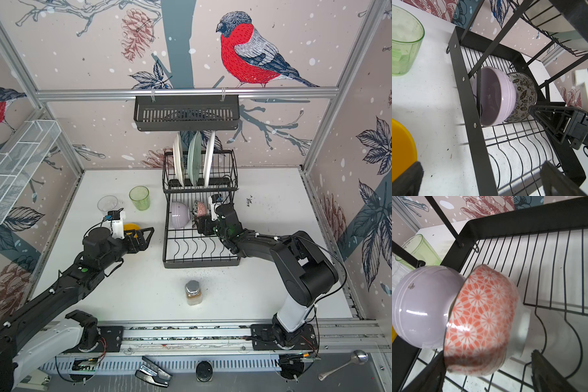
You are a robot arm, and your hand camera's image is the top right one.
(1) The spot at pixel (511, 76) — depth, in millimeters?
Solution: 316 millimeters
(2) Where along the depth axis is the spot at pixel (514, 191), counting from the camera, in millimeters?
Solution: 261 millimeters
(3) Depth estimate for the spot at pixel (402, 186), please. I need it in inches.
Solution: 2.7 inches
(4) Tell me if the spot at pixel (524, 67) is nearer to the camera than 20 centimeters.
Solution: No
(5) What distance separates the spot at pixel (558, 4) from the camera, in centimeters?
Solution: 12.8 centimeters
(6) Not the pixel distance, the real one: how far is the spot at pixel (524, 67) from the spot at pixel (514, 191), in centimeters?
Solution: 36.2 centimeters
